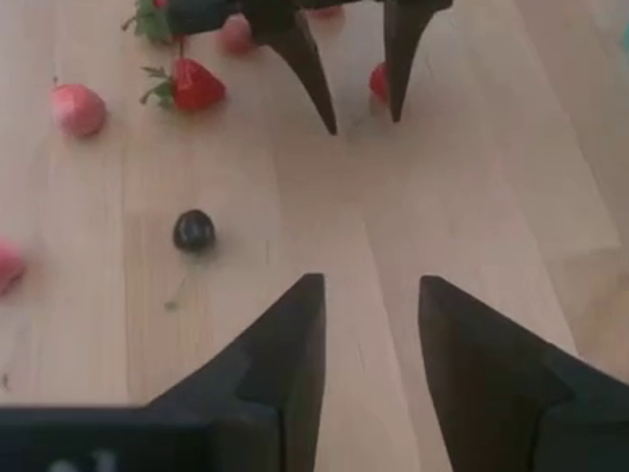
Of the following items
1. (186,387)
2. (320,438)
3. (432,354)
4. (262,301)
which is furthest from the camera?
(262,301)

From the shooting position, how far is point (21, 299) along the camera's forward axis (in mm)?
301

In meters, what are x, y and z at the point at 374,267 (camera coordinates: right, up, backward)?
(0.034, -0.018, -0.296)

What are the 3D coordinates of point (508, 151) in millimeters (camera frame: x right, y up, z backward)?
(121, 53, -321)

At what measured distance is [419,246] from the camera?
0.984ft

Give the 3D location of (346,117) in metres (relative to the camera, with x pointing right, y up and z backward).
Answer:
(0.021, 0.077, -0.338)

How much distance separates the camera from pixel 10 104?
35.8cm

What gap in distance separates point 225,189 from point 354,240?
0.280ft

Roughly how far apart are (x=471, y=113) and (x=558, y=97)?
2.35 inches

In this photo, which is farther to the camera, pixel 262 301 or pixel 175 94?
pixel 175 94

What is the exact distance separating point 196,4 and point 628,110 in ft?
0.893

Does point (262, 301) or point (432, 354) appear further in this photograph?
point (262, 301)

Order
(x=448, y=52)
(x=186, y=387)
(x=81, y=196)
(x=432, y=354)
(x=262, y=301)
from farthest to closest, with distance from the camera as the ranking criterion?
1. (x=448, y=52)
2. (x=81, y=196)
3. (x=262, y=301)
4. (x=432, y=354)
5. (x=186, y=387)

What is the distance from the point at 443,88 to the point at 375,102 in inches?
1.84

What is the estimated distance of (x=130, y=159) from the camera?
334 mm

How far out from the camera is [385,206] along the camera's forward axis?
31.1 cm

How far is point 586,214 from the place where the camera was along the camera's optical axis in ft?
0.989

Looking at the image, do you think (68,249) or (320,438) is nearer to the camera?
(320,438)

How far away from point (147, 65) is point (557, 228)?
28.9 cm

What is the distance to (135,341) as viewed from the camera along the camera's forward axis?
0.288 meters

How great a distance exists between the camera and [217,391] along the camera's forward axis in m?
0.062

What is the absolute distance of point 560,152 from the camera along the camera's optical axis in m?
0.319

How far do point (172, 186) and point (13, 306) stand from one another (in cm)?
11.1
